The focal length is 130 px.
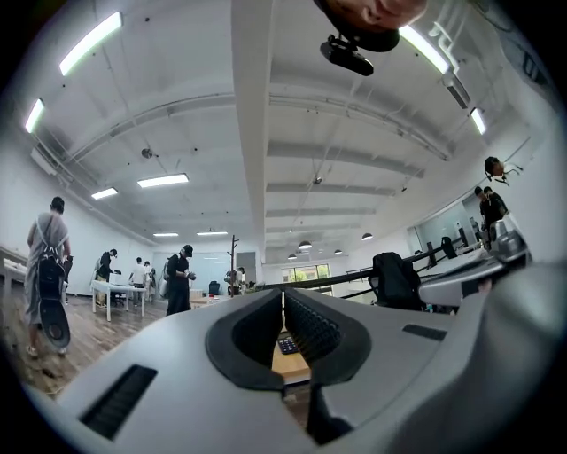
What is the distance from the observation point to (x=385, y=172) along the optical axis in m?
3.798

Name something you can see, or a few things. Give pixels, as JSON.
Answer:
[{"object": "calculator", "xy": [288, 345]}]

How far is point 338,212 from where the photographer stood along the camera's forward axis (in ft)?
19.635

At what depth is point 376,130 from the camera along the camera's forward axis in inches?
93.10

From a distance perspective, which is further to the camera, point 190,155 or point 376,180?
point 376,180

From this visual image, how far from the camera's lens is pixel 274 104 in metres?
1.700

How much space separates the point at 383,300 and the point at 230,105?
10.899 ft

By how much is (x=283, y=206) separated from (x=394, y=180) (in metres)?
4.568

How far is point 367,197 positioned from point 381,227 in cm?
217.1

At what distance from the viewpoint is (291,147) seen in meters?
2.852

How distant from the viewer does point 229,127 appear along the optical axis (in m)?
2.192

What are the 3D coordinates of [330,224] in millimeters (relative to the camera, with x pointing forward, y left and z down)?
(6684, -2502, 4)

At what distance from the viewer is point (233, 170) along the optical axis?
3.309 m

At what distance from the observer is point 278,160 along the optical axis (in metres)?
3.230

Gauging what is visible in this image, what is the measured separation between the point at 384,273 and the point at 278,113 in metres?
2.993

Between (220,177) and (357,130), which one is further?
(220,177)

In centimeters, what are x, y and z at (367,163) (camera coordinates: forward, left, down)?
(317.2, -235.1, -169.5)

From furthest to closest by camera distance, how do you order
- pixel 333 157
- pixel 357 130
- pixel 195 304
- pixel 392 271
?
pixel 333 157, pixel 357 130, pixel 195 304, pixel 392 271
